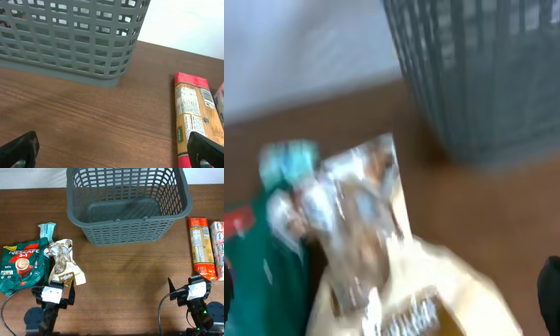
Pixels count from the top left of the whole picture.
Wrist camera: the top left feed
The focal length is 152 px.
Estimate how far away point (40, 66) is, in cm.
34.5
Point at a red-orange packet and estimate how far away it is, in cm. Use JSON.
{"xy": [194, 116], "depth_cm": 28.5}
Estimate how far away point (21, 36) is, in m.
0.296
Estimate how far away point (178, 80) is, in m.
0.376
